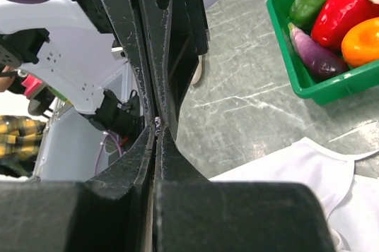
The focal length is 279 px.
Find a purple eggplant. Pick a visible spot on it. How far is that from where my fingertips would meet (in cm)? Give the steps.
Where the fingertips would meet: pixel (157, 131), depth ~ 14.9 cm
Purple eggplant: pixel (318, 55), depth ~ 42.1 cm
Ahead = object depth - fingertip depth = 42.1 - 14.9 = 27.2 cm
Right of the fingertips ~ 23.6 cm
Down from the fingertips ~ -8.0 cm
Total distance = sqrt(ahead**2 + right**2 + down**2) = sqrt(27.2**2 + 23.6**2 + (-8.0)**2) = 36.9 cm
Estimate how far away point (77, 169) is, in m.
0.839
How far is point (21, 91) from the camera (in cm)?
158.2
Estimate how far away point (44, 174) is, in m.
0.975
